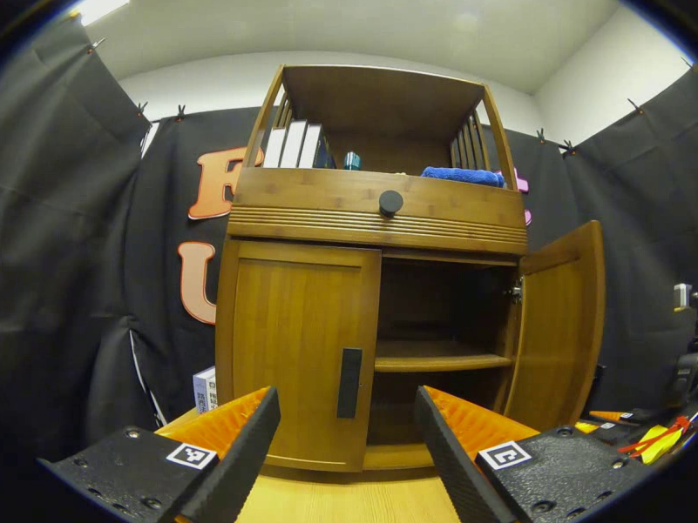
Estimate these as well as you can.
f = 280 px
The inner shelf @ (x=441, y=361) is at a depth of 0.475 metres.
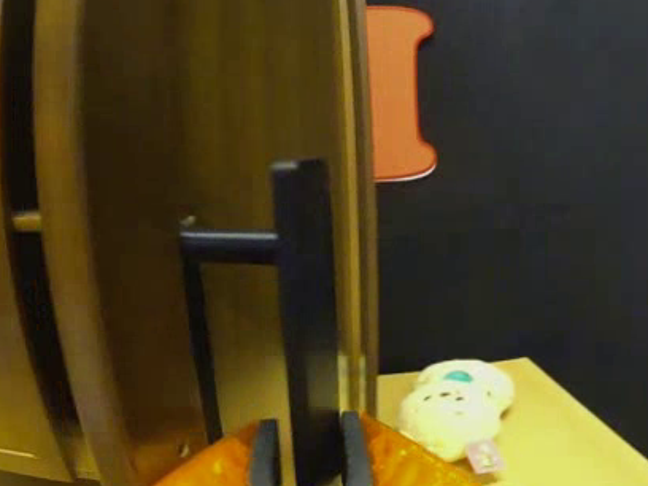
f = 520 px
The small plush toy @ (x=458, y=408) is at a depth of 0.668 metres.
